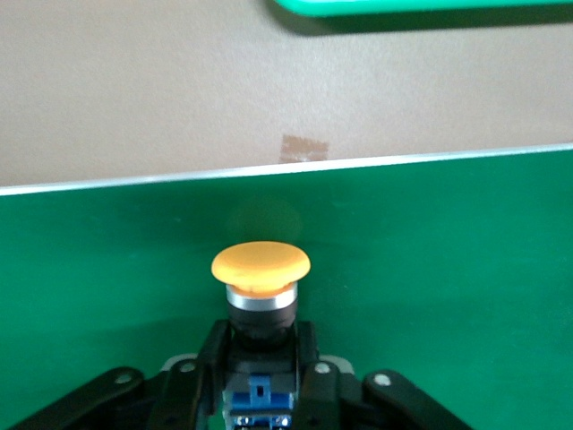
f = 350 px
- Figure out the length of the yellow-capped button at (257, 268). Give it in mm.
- 38 mm.
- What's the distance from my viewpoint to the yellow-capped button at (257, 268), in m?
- 0.133 m.
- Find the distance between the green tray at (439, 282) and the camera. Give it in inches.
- 6.4 in.
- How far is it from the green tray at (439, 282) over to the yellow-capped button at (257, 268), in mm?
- 89 mm.
